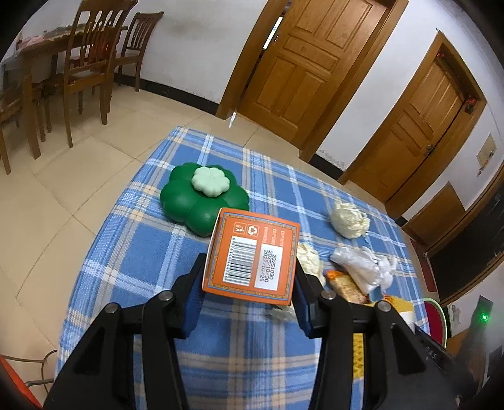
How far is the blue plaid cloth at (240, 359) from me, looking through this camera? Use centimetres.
12.1 cm.
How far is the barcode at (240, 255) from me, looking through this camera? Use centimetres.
9.2 cm.
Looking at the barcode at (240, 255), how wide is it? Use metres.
0.013 m.
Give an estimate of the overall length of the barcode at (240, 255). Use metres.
0.023 m.
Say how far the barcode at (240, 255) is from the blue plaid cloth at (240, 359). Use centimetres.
10.2 cm.
